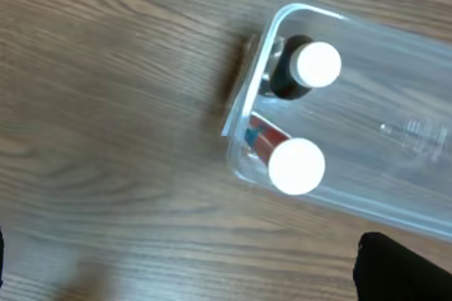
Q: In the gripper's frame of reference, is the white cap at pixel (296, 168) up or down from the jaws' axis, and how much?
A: down by 7.3 centimetres
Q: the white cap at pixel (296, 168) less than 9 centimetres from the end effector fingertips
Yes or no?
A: no
